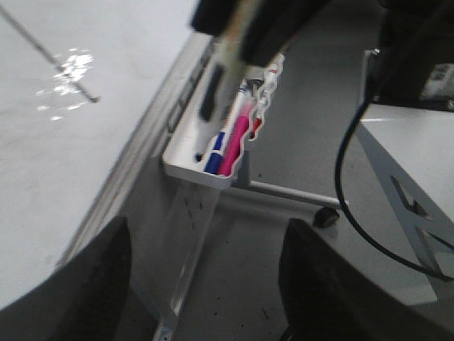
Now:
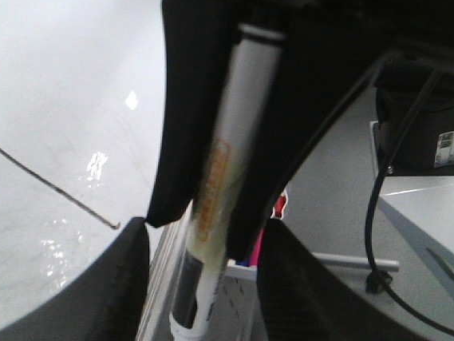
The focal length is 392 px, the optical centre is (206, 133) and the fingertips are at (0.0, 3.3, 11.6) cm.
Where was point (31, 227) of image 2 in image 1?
[2, 80]
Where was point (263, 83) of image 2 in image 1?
out of view
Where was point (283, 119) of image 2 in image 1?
out of view
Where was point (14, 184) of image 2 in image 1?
out of view
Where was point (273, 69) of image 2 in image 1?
out of view
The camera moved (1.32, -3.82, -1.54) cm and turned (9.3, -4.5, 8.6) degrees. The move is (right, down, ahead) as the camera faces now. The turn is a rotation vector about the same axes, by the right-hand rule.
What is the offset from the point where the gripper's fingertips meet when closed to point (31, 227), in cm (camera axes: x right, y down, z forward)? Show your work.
In image 1: (2, 80)
Lens distortion: small
Corrected for the turn = (2, 80) rotated by (-9.3, 4.5, -8.6) degrees = (39, 172)
Parallax in y = 172 - 227 = -55 px
Pixels from centre = 172 - 133 = 39 px
Depth = (focal length * move down - pixels from centre * move ahead) / parallax = (392 * (-3.82) - 39 * (-1.54)) / (-55) = (-1497.44 - (-60.06)) / (-55) = -1437.38 / (-55) = 26.1 cm
Right of the camera = (x - centre x) * depth / focal length = (31 - 206) * 26.1 / 392 = -11.7 cm
Down from the camera = (y - centre y) * depth / focal length = (227 - 133) * 26.1 / 392 = 6.3 cm
Offset = (right, down, depth) - fingertips = (-11.7, 6.3, 26.1) - (0.0, 3.3, 11.6) = (-11.7, 3.0, 14.5) cm
Between the fingers? no
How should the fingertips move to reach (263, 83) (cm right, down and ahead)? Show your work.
In image 1: out of view, so can't triangulate
Depth: about 10.1 cm
Right of the camera = (x - centre x) * depth / focal length = (263 - 206) * 10.1 / 392 = 1.5 cm
Down from the camera = (y - centre y) * depth / focal length = (83 - 133) * 10.1 / 392 = -1.3 cm
Offset = (right, down, depth) - fingertips = (1.5, -1.3, 10.1) - (0.0, 3.3, 11.6) = (1.5, -4.6, -1.5) cm
Between the fingers? no
